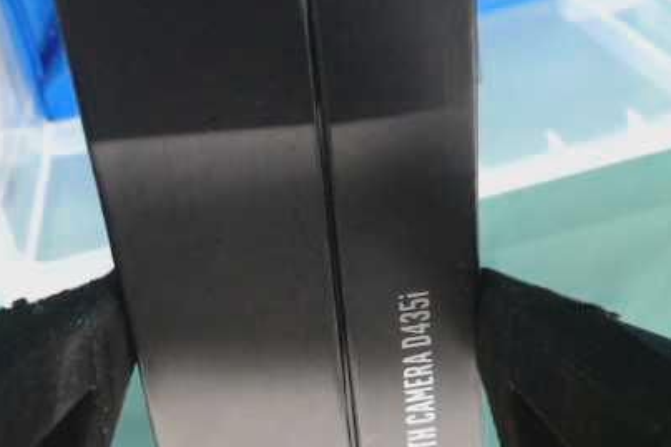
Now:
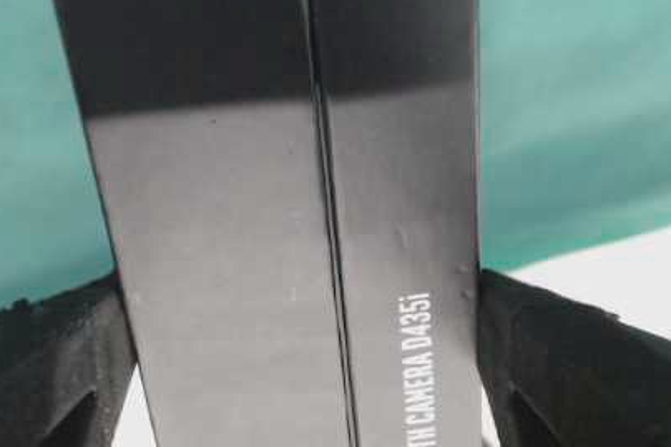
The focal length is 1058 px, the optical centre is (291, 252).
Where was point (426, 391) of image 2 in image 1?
moved
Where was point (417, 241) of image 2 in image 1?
moved
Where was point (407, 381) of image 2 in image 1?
moved
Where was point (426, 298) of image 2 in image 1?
moved
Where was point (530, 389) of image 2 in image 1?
on the gripper
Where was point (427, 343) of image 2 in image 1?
moved
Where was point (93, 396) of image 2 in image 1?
on the gripper
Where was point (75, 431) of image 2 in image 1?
on the gripper
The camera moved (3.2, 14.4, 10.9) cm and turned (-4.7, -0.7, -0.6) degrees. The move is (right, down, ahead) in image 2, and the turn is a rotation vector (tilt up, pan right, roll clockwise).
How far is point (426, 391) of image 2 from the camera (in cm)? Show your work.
Match in image 1: it moved, so can't triangulate
Depth ≈ 16.0 cm
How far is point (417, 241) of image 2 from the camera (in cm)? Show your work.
Match in image 1: it moved, so can't triangulate
Depth ≈ 14.7 cm
